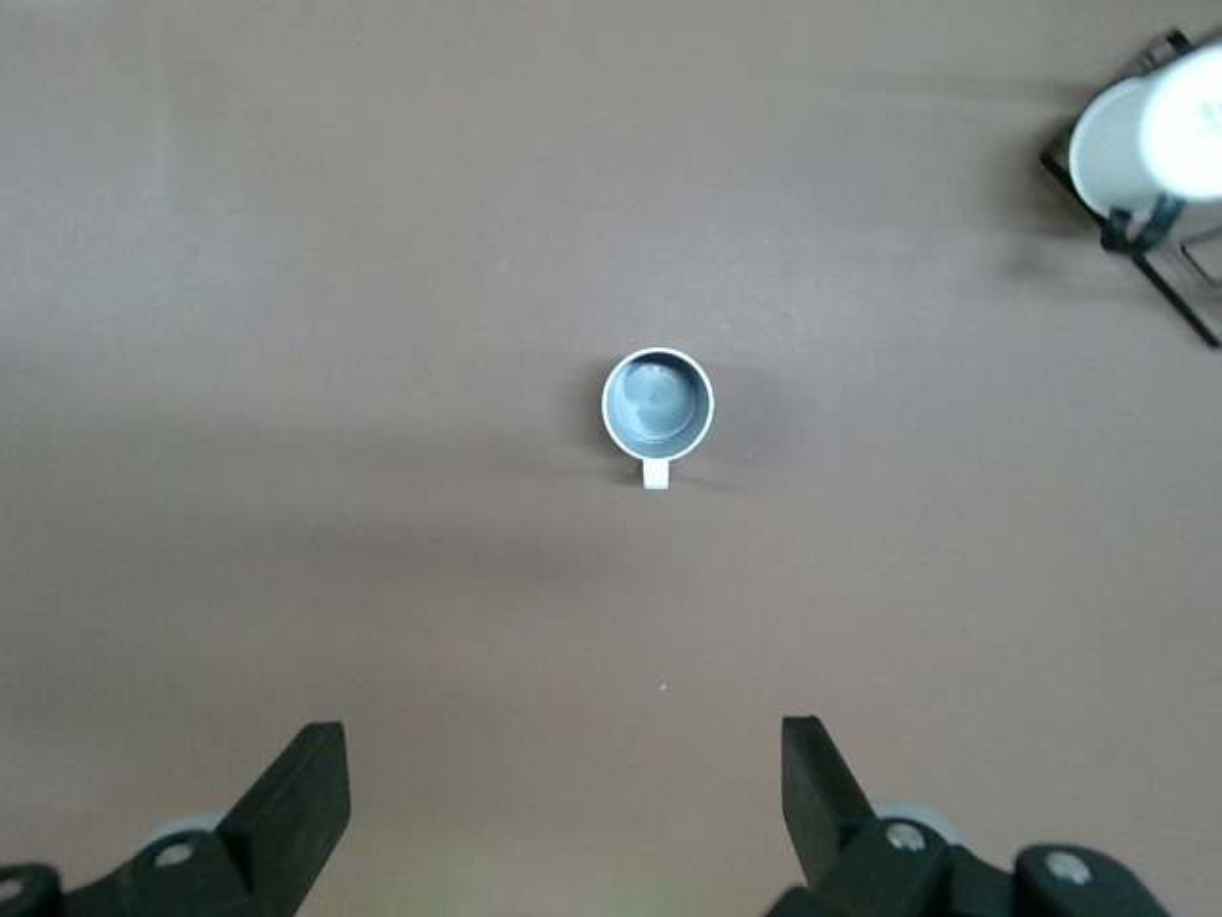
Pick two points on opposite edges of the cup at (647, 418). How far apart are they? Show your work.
True size ≈ 8.9 cm
Edge pixels: (624, 450), (690, 359)
Apparent size = √((690 − 624)² + (450 − 359)²) = 112 px
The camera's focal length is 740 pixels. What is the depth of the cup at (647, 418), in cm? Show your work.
Depth = focal length × true size ÷ apparent size = 740 × 8.9 ÷ 112 = 58.8 cm
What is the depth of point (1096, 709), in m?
0.658
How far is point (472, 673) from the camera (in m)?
0.678
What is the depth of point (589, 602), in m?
0.665
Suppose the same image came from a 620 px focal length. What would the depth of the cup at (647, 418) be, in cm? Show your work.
Depth = focal length × true size ÷ apparent size = 620 × 8.9 ÷ 112 = 49.3 cm
